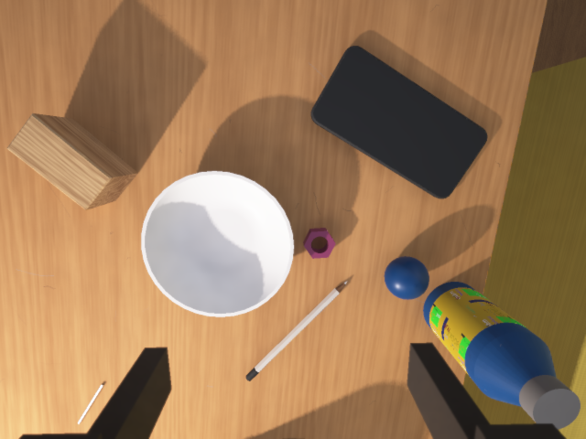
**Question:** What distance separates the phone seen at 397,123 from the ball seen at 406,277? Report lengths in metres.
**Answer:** 0.136 m.

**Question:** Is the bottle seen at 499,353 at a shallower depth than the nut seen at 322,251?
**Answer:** Yes.

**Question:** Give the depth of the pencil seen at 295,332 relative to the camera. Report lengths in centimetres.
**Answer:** 34.1 cm.

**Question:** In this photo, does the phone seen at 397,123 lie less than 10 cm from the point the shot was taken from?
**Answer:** No.

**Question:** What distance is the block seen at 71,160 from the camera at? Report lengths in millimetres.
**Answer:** 258 mm.

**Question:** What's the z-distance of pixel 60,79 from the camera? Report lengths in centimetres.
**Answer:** 29.3 cm.

